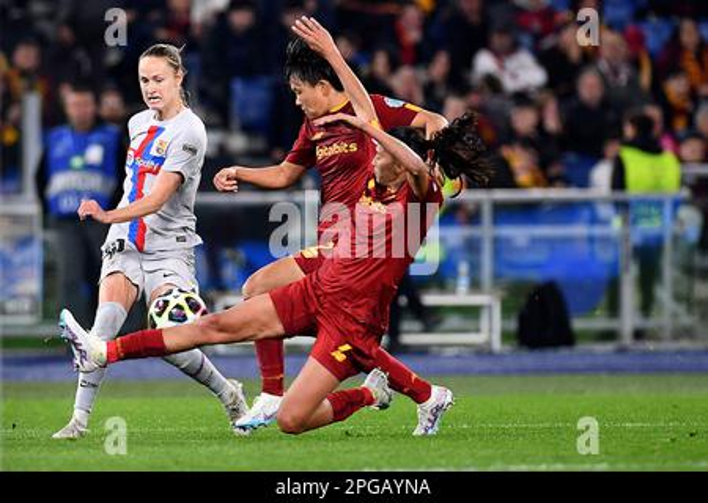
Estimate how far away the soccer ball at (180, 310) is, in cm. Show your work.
Endpoints: (147, 321), (206, 305)
Physical span ~ 35.5 cm
Apparent span = sqrt((206 - 147)**2 + (321 - 305)**2) = 61 px
Focal length ~ 1930 px
Distance from the camera = focal length * physical span / apparent span = 1930 * 35.5 / 61 = 1123.2 cm
